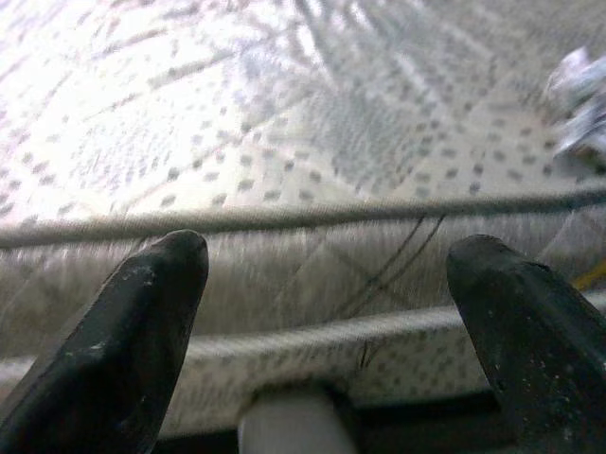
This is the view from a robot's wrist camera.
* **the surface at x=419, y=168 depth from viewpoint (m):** 0.219
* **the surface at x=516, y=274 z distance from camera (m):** 0.072
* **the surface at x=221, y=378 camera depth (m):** 0.233
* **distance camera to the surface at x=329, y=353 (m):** 0.227
